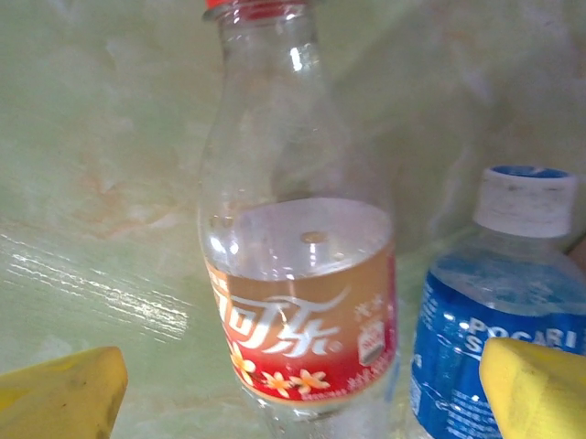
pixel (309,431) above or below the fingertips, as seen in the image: Below.
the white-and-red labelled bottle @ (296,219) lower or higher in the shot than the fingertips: Higher.
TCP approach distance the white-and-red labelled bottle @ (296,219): 2 cm.
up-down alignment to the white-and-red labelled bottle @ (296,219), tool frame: 3 cm up.
